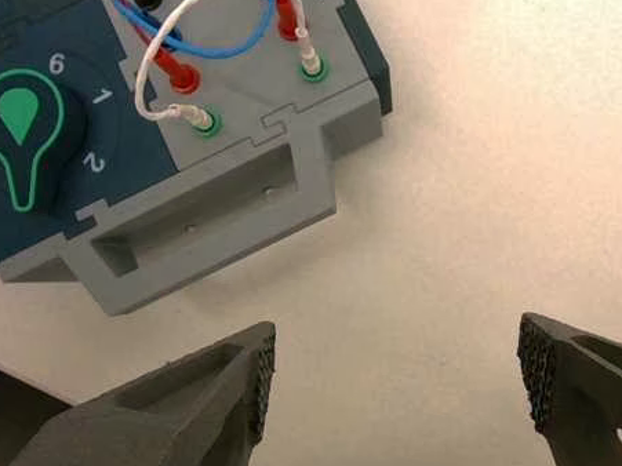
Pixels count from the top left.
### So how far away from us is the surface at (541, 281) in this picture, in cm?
The surface at (541, 281) sits 32.4 cm from the camera.

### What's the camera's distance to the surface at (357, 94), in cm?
The distance between the lens and the surface at (357, 94) is 27.8 cm.

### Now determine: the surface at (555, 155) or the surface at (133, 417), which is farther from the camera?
Of the surface at (555, 155) and the surface at (133, 417), the one with the larger depth is the surface at (555, 155).

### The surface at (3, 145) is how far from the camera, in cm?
The surface at (3, 145) lies at roughly 27.9 cm from the camera.

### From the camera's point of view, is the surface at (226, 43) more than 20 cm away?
yes

